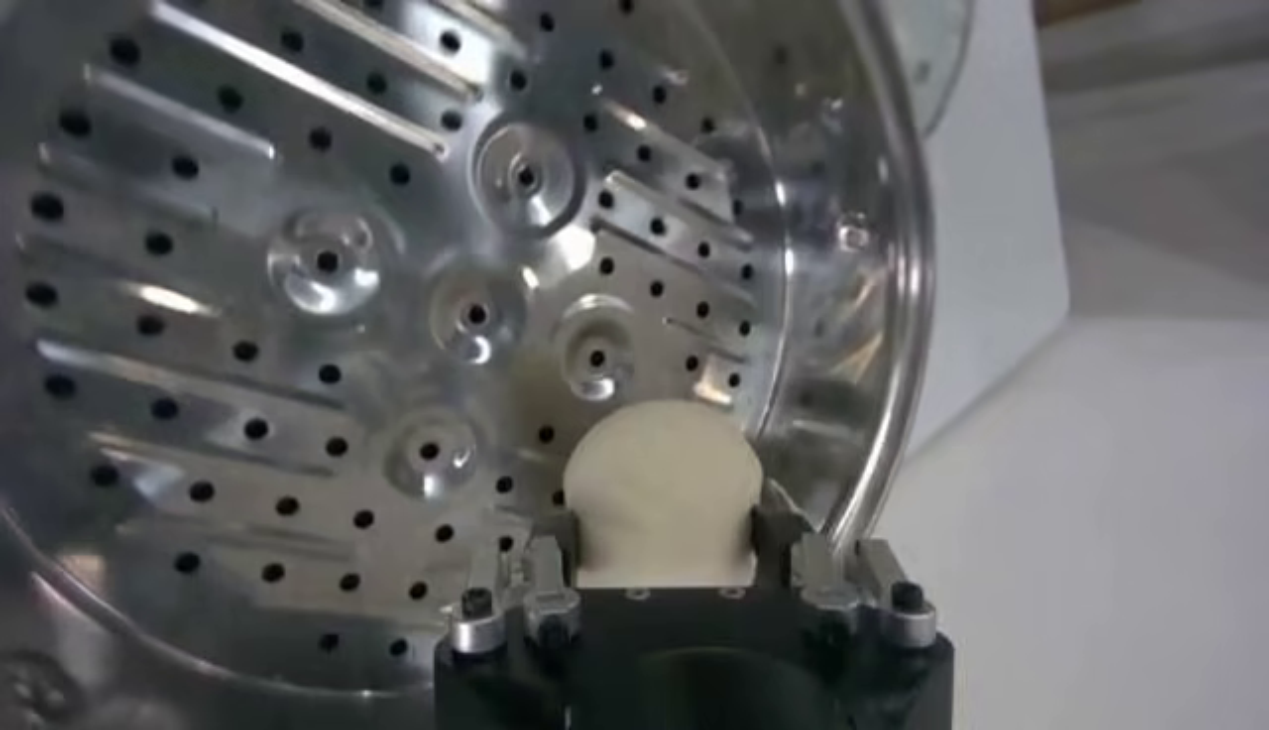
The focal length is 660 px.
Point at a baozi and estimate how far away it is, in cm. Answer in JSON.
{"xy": [661, 488], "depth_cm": 22.9}
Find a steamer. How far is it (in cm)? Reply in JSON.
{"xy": [395, 298], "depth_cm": 21.8}
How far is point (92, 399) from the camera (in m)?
0.182
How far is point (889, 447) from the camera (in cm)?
25.6
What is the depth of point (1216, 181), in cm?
79.3
